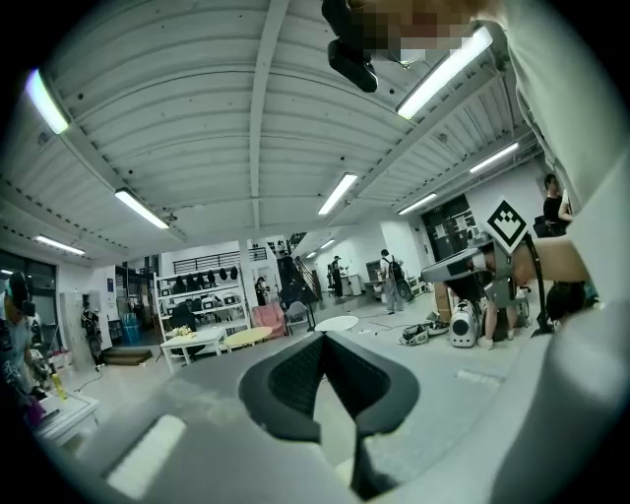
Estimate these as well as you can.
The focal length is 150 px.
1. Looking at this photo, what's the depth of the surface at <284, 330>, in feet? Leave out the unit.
9.4
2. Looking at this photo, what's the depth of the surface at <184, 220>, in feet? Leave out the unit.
7.8
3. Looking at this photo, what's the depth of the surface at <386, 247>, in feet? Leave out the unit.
12.3
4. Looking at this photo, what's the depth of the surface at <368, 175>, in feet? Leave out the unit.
8.1
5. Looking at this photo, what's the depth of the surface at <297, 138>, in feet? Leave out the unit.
4.9
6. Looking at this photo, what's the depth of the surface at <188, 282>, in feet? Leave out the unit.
8.1
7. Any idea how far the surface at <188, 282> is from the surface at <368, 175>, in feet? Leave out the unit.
13.6
